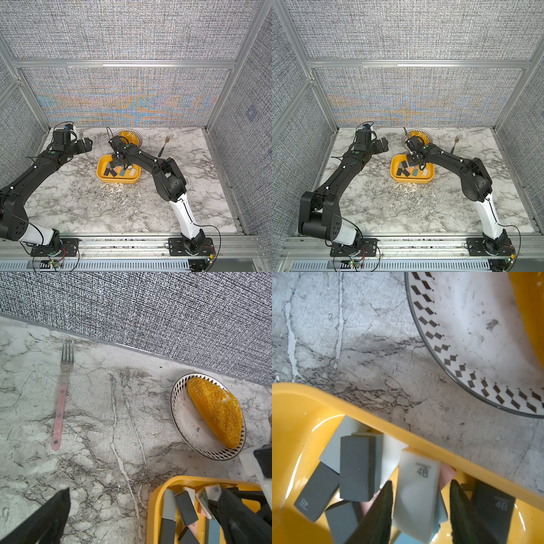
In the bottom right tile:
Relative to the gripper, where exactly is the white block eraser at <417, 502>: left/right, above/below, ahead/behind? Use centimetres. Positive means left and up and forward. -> 0.3, -0.6, -0.3
